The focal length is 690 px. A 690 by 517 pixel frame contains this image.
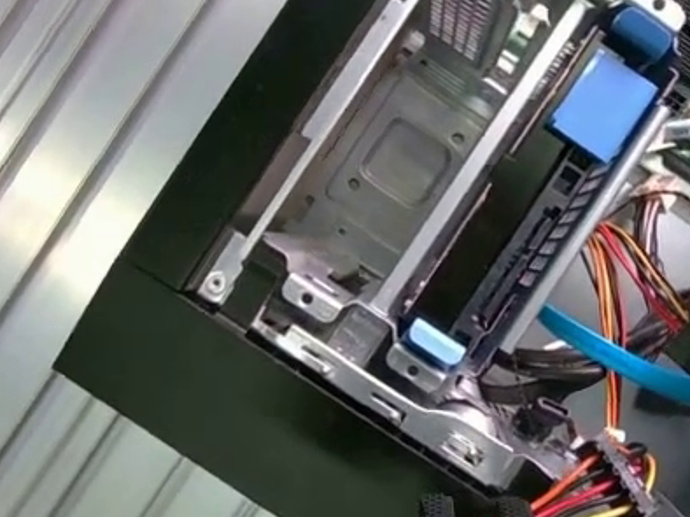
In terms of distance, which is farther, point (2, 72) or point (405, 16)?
point (2, 72)

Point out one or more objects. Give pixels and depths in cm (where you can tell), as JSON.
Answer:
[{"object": "blue cable", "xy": [640, 374]}, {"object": "disk", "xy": [545, 239], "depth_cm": 19.7}]

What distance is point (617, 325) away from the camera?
270mm

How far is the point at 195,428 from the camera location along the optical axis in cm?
18.7

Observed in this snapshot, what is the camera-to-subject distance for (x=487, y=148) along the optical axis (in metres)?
0.195

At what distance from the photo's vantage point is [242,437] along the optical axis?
18.6 cm

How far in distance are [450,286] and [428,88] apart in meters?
0.175

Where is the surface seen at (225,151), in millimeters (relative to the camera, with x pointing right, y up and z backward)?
(-30, 28, -184)

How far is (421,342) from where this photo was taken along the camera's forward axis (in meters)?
0.189

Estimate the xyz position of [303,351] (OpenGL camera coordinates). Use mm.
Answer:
(-11, -25, -188)

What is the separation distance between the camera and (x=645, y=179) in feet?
1.081

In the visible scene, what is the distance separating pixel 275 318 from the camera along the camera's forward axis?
0.193m

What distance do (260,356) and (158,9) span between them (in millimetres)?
246

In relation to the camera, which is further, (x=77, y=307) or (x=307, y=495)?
(x=77, y=307)

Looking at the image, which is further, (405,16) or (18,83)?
(18,83)

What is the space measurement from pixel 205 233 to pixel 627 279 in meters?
0.200

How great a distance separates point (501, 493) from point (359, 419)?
4.4cm

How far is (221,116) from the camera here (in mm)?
183
